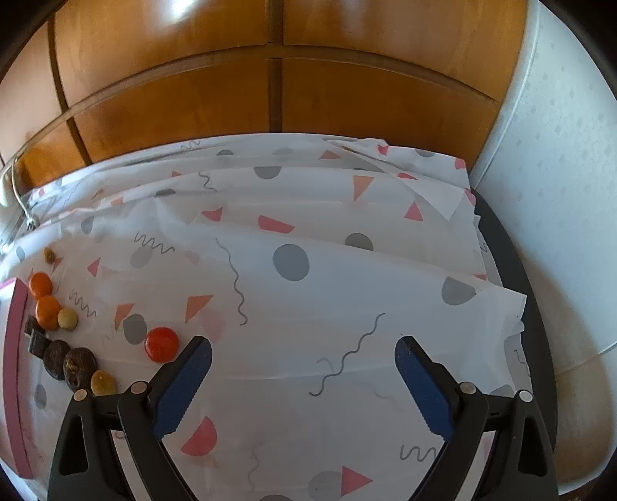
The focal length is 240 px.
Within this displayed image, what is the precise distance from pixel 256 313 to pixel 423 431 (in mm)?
176

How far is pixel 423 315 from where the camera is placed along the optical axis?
0.17 m

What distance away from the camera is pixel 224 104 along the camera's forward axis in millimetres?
270

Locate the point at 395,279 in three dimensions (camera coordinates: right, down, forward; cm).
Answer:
(6.9, 0.8, 17.0)

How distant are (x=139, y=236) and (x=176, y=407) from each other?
24.2 cm

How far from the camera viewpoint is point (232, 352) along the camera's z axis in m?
0.17

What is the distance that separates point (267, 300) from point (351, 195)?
149mm

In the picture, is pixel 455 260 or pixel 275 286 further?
pixel 455 260

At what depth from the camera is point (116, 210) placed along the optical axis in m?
0.23

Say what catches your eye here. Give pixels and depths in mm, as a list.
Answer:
- tabletop [347,269]: 179 mm
- red fruit [161,343]: 159 mm

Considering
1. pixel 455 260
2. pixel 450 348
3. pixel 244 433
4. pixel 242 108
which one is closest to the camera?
pixel 244 433

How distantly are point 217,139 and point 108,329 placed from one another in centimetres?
30.0

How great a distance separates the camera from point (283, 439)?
14.1cm

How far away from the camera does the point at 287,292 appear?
0.20 m

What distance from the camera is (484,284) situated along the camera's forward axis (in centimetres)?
15.2

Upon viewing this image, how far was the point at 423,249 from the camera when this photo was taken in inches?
9.43

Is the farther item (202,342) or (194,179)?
(194,179)

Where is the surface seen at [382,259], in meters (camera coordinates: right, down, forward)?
(0.060, -0.007, 0.174)
